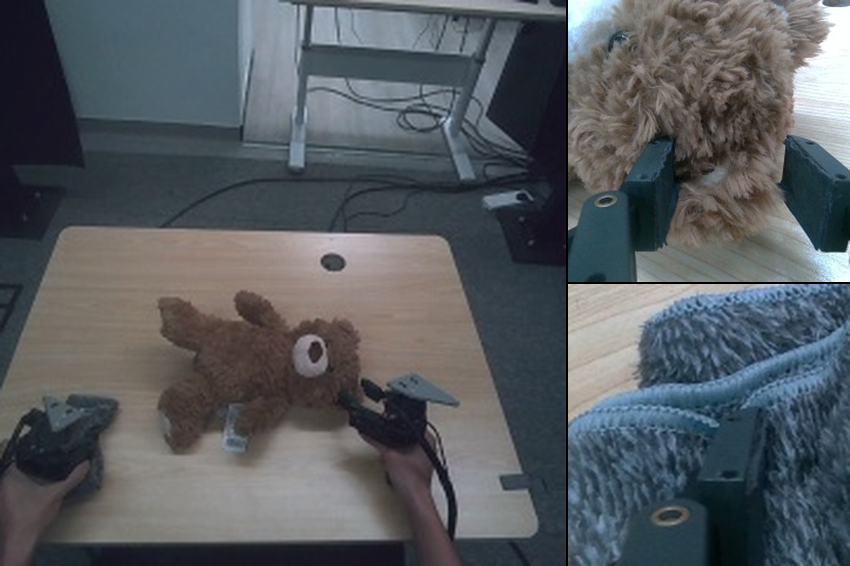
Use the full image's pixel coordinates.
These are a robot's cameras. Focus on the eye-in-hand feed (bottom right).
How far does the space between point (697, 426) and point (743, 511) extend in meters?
0.034

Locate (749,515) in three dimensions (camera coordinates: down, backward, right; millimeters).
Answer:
(15, -76, 7)

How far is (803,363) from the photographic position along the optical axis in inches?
4.15

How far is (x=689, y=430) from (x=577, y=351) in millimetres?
72

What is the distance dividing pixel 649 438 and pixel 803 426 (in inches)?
1.34

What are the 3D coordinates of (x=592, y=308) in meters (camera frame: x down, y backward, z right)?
(-0.040, -0.168, -0.038)

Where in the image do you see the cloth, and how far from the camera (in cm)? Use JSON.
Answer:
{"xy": [809, 338], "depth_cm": 10.8}

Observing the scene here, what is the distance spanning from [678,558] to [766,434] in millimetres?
39

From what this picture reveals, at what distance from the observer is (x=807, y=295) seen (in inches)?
4.35

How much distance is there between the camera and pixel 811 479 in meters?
0.091

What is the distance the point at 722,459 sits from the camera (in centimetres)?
8.2

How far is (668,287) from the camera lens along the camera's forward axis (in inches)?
6.37

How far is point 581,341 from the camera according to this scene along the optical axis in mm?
162

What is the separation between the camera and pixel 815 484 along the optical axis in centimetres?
9.0

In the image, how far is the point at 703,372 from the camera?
114 mm
